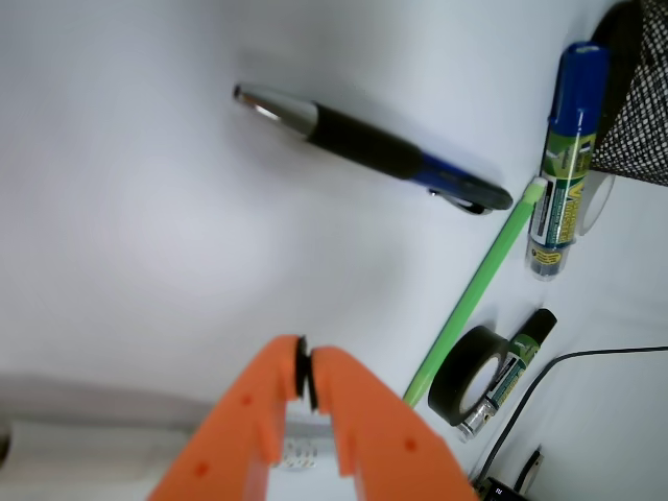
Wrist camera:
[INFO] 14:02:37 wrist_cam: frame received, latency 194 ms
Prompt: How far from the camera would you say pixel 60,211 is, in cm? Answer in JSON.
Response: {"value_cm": 6.0}

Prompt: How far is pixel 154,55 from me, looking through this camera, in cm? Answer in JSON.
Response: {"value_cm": 6.0}

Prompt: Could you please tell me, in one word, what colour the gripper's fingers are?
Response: Orange

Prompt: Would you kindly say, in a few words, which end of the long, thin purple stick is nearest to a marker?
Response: The stick is green, not purple; its upper end

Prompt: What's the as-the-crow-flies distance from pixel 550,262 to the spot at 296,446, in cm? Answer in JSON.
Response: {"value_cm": 17.3}

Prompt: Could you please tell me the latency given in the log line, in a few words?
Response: 194 ms

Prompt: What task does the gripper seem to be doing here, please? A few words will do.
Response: Reaching to pick up a pen

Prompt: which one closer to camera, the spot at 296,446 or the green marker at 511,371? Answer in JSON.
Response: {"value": "spot at 296,446"}

